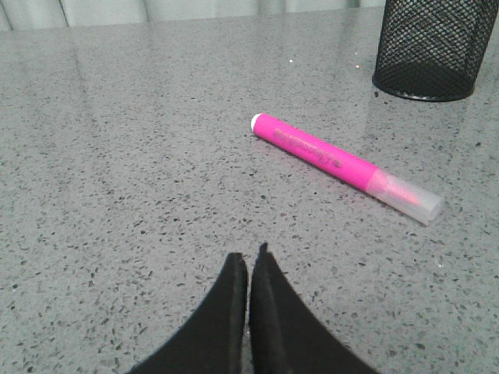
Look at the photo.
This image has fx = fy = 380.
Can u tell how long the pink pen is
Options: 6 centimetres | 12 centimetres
12 centimetres
